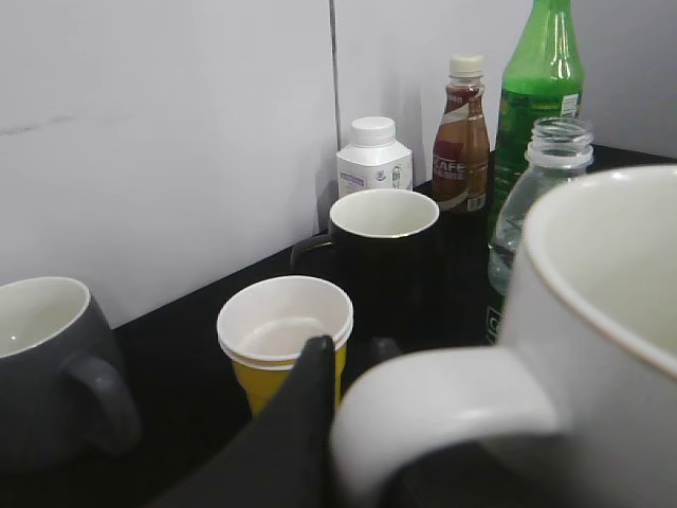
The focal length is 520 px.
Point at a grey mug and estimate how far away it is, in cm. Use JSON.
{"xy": [42, 361], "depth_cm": 25.5}
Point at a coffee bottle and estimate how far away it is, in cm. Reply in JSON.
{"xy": [462, 131], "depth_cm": 47.3}
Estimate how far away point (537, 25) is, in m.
0.36
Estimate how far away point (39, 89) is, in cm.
30.8
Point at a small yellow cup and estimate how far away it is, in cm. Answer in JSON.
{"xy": [284, 339], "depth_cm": 27.5}
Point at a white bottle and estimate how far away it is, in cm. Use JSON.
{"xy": [372, 158], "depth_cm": 41.4}
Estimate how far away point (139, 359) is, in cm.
34.9
